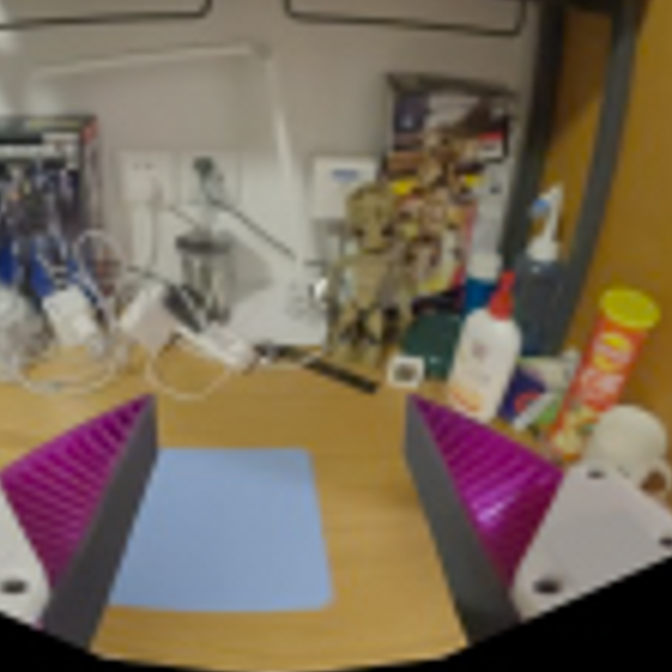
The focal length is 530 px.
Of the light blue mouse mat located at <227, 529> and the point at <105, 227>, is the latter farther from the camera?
Yes
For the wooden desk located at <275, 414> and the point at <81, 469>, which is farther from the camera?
wooden desk located at <275, 414>
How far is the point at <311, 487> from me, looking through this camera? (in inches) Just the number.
22.7
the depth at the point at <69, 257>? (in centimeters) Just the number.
70.6
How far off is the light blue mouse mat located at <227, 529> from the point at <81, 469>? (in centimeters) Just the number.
44.2
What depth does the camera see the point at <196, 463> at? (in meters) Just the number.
0.588
